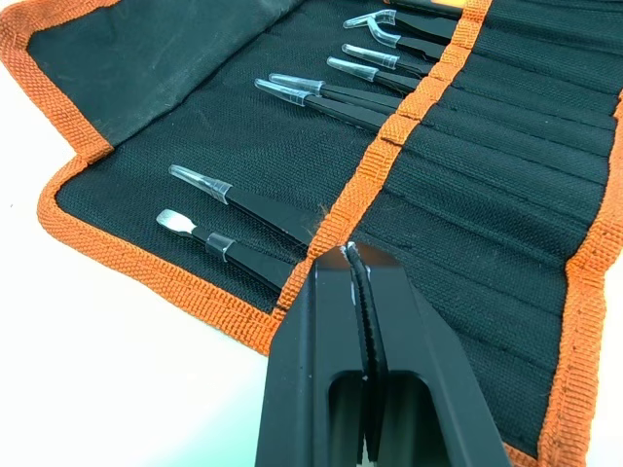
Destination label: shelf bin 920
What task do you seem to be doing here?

I seem to be picking up a slim tool from the pouch or putting one back into it.

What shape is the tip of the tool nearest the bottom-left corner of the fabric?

Its tip is flat and rounded, like a small paddle.

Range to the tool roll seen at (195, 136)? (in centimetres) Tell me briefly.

Roughly 14.5 centimeters from the viewpoint.

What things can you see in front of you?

A fabric tool pouch, tweezers with clear tip covers, gripper fingers, a white surface.

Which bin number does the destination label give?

The label gives bin number 920.

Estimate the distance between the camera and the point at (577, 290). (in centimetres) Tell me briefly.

Estimated at 9.8 centimeters.

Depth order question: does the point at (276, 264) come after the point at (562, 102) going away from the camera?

Nope

